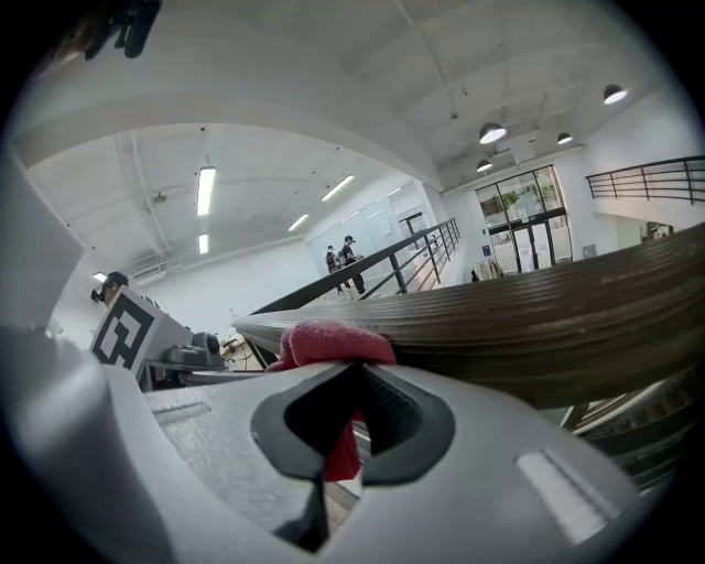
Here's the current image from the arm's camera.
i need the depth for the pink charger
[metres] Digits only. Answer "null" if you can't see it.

null

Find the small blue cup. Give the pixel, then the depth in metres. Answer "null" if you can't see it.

null

